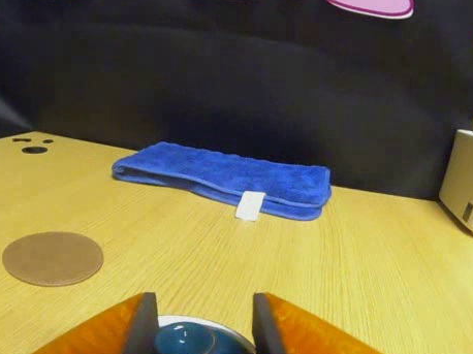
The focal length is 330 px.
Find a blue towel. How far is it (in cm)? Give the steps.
Pixel: (224, 175)
Edges: (111, 167), (328, 201)
Size in pixels = sqrt((328 - 111)^2 + (201 - 167)^2) = 220 px
Real size ≈ 36.3 cm
Depth = focal length * real size / size in pixels = 330 * 36.3 / 220 = 54.4 cm
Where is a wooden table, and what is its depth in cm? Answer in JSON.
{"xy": [389, 291], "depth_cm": 26.5}
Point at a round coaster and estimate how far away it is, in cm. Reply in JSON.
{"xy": [53, 257], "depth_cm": 27.4}
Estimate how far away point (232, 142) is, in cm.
63.8
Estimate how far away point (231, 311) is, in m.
0.238
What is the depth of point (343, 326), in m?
0.217
